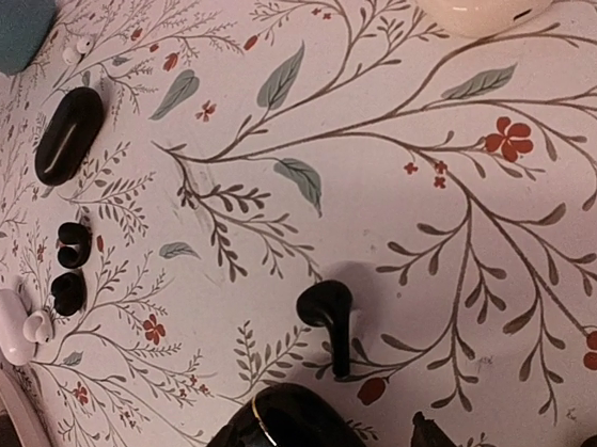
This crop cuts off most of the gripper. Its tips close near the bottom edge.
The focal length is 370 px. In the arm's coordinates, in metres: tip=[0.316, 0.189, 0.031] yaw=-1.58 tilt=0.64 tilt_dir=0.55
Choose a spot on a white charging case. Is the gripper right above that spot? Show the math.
White charging case: at (472, 18)
Where the gripper would land: (340, 426)
Offset right in the picture ≈ 0.051 m
Offset up in the picture ≈ 0.128 m
Picture right, in the arm's axes = (cos(yaw), sin(yaw)) = (cos(-1.58), sin(-1.58)) = (-0.009, -1.000)
Picture up, in the arm's axes = (-sin(yaw), cos(yaw)) = (1.000, -0.009)
Move = offset right * picture right + offset up * picture up = 0.051 * (-0.009, -1.000) + 0.128 * (1.000, -0.009) = (0.128, -0.052) m
Target = tip + move = (0.316, 0.189) + (0.128, -0.052) = (0.444, 0.137) m
Length of the move = sqrt(0.128^2 + (-0.052)^2) = 0.138 m
Lined up (within 0.02 m)? 0.138 >= 0.02, so no
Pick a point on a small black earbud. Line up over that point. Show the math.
Small black earbud: at (73, 235)
Where the gripper would land: (340, 426)
Offset right in the picture ≈ -0.154 m
Offset up in the picture ≈ 0.074 m
Picture right, in the arm's axes = (cos(yaw), sin(yaw)) = (cos(-1.58), sin(-1.58)) = (-0.009, -1.000)
Picture up, in the arm's axes = (-sin(yaw), cos(yaw)) = (1.000, -0.009)
Move = offset right * picture right + offset up * picture up = -0.154 * (-0.009, -1.000) + 0.074 * (1.000, -0.009) = (0.075, 0.153) m
Target = tip + move = (0.316, 0.189) + (0.075, 0.153) = (0.391, 0.342) m
Length of the move = sqrt(0.075^2 + 0.153^2) = 0.170 m
Already lined up (within 0.02 m)? 0.170 >= 0.02, so no
